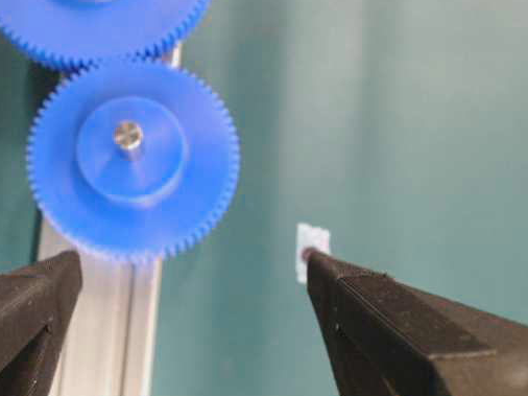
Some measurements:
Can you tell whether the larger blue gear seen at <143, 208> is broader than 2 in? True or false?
True
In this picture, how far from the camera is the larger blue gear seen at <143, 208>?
30.2 cm
